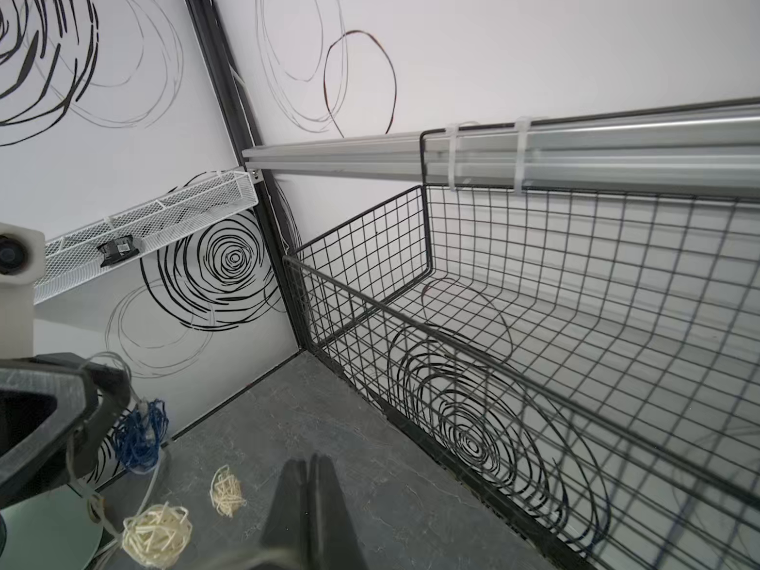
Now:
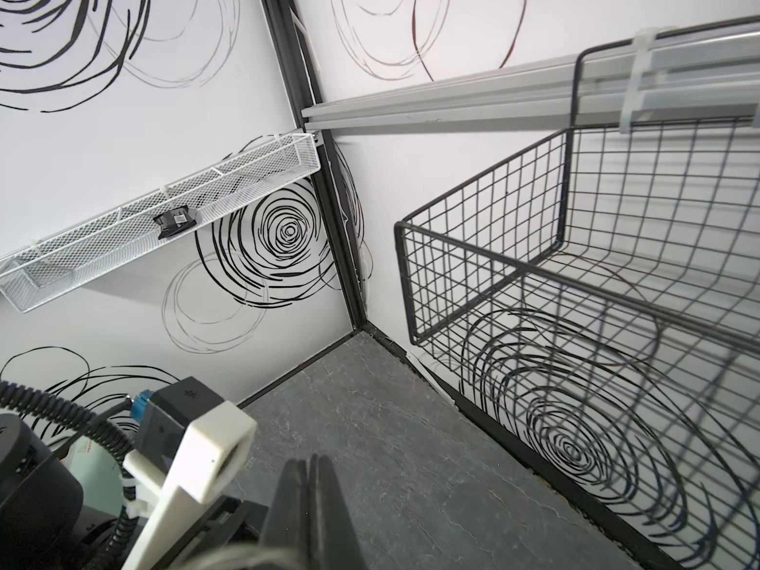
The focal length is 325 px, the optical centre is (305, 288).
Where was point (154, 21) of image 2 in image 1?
[101, 69]
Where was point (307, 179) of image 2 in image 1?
[250, 211]
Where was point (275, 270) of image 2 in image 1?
[221, 295]
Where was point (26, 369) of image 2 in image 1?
out of view
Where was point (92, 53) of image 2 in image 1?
[38, 95]
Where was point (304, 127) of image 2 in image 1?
[245, 165]
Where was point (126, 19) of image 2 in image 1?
[73, 66]
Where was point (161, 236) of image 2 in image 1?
[104, 264]
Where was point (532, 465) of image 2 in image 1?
[443, 461]
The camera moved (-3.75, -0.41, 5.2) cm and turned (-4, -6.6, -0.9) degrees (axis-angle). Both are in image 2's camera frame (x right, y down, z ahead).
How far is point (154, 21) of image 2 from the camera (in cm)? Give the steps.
Match in image 1: (101, 69)
Lens distortion: small, but non-square pixels can throw off triangulation
Depth ≈ 44.8 cm
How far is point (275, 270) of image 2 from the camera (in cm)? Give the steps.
Match in image 1: (221, 295)
Lens distortion: small
Corrected for the turn = (221, 295) rotated by (4, 6.6, 0.9) degrees = (260, 271)
Shift in x = 260 - 275 = -15 px
Pixels from centre = 260 - 305 = -45 px
Depth = (focal length * move right - pixels from centre * move ahead) / shift = (325 * (-3.75) - (-45) * 5.2) / (-15) = (-1218.75 - (-234)) / (-15) = -984.75 / (-15) = 65.7 cm
